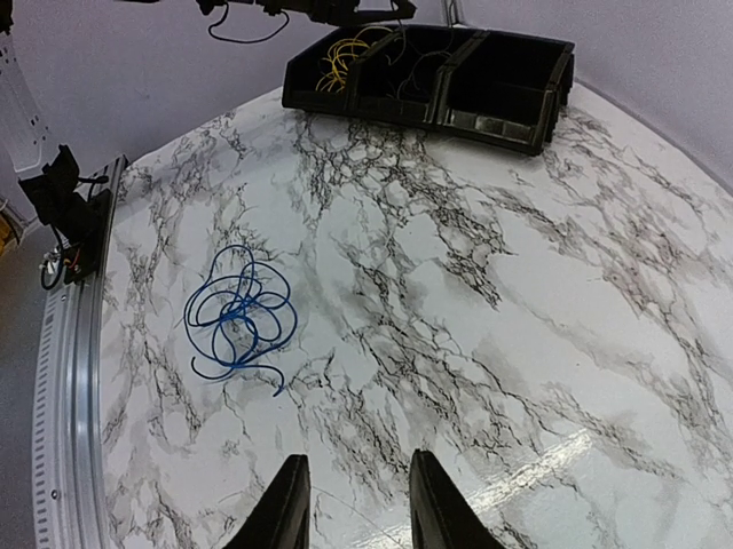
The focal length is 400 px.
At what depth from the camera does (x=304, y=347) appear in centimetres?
31.9

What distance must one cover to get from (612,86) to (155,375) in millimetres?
665

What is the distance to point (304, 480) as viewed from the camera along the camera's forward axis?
90mm

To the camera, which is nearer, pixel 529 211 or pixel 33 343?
pixel 529 211

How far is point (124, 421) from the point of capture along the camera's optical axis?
1.024 feet

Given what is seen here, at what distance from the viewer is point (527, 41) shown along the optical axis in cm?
40.8

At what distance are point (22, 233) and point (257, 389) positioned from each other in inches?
28.62

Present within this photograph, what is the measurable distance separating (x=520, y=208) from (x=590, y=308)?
0.12m

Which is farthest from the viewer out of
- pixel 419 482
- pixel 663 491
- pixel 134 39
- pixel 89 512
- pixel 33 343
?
pixel 134 39

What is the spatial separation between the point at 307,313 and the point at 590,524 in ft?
0.90

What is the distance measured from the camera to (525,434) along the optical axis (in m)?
0.23

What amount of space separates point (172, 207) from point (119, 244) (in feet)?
0.31

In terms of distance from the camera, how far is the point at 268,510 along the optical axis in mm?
67

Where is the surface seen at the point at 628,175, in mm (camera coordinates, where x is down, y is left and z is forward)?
(-101, -286, 341)

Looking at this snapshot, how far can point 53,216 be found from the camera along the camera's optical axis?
44.0 cm

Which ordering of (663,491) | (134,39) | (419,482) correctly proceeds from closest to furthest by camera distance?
(419,482) < (663,491) < (134,39)

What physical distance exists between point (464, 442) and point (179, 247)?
0.37m

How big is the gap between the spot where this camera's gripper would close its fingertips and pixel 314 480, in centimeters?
18.6

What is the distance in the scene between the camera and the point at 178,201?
499mm

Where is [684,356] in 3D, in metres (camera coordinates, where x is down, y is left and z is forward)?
(0.065, -0.252, 0.227)

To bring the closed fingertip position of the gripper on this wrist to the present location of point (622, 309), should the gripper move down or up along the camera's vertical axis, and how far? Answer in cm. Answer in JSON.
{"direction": "up", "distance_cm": 2.2}

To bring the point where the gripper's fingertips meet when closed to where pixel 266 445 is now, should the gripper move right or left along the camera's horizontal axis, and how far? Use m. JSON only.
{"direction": "left", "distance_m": 0.070}

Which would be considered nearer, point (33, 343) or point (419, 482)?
point (419, 482)

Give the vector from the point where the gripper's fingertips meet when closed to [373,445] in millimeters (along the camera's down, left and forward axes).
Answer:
(70, -11, 164)

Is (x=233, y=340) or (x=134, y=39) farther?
(x=134, y=39)

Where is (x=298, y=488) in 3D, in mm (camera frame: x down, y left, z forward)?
(51, 14, 82)

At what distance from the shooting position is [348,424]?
0.27 metres
